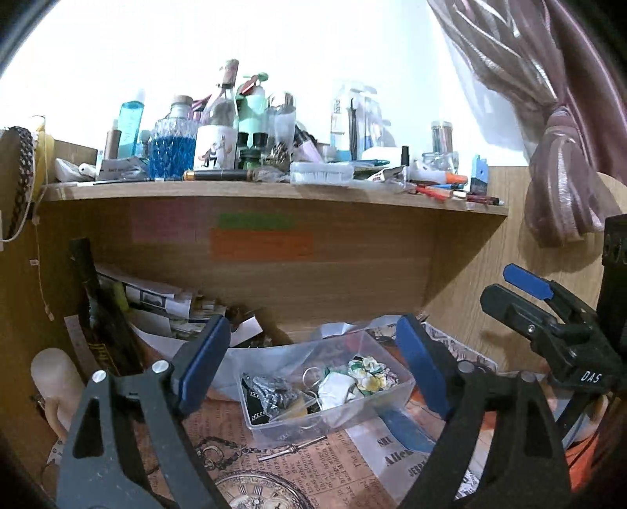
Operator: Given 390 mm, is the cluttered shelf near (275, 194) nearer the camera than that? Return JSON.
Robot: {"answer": true}
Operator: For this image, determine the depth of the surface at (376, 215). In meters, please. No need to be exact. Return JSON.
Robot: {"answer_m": 0.50}
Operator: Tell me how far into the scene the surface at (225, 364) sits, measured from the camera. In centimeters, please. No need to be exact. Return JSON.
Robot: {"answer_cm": 36}
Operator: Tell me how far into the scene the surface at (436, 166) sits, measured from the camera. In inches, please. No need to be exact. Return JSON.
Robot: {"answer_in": 15}
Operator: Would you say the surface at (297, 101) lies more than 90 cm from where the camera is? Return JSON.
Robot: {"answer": false}
